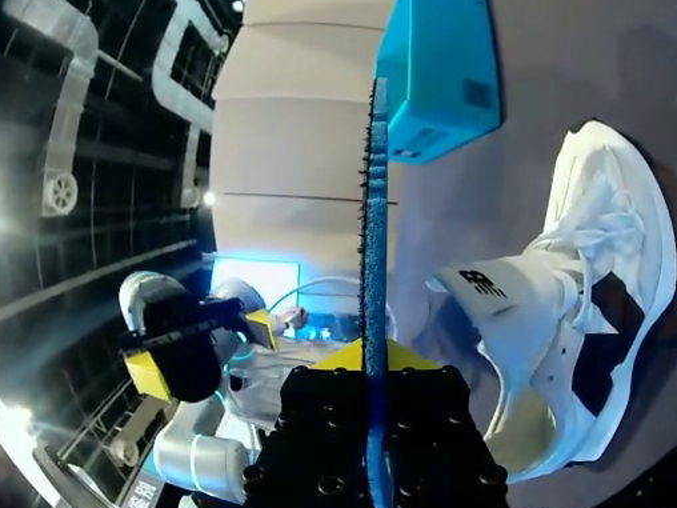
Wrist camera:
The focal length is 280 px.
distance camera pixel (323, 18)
63 in
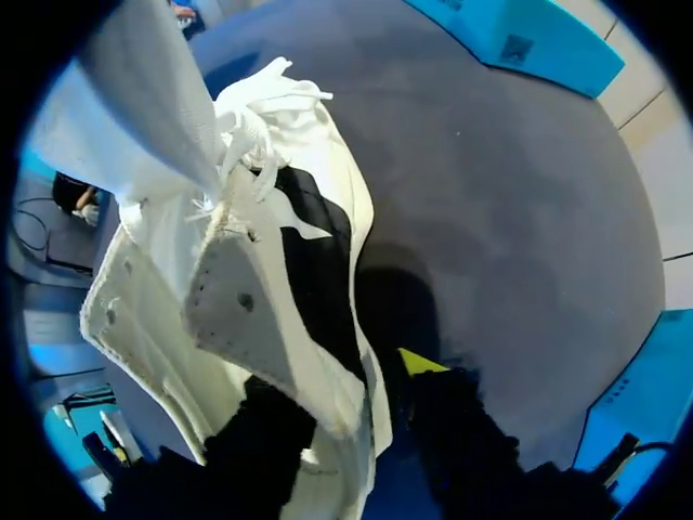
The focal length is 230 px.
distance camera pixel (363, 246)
6 in
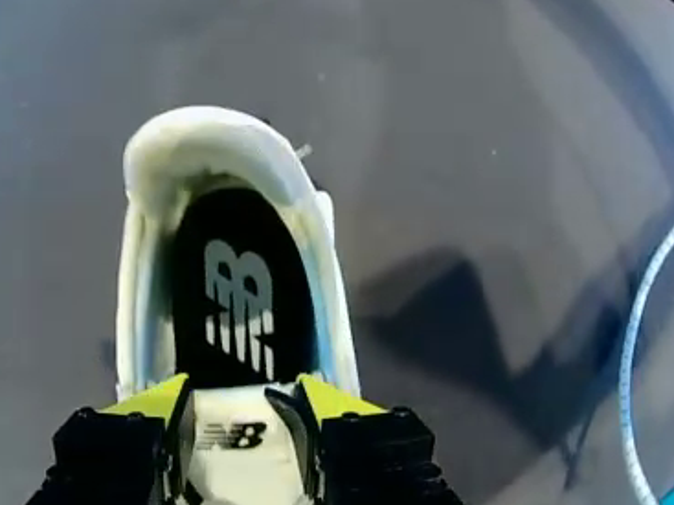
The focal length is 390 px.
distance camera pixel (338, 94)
8 in
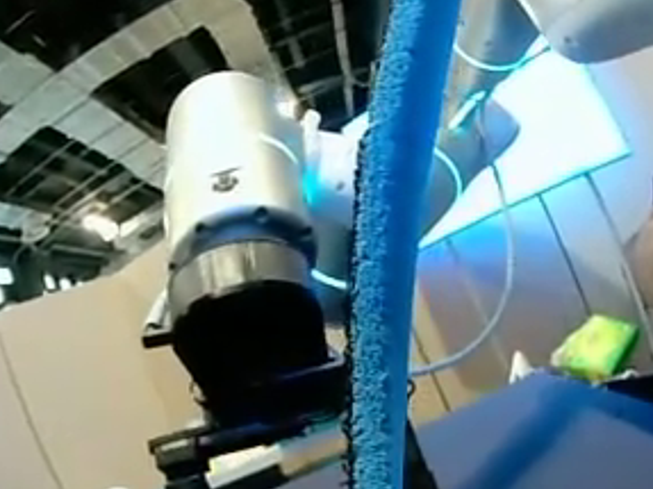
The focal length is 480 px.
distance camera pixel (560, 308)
78 in
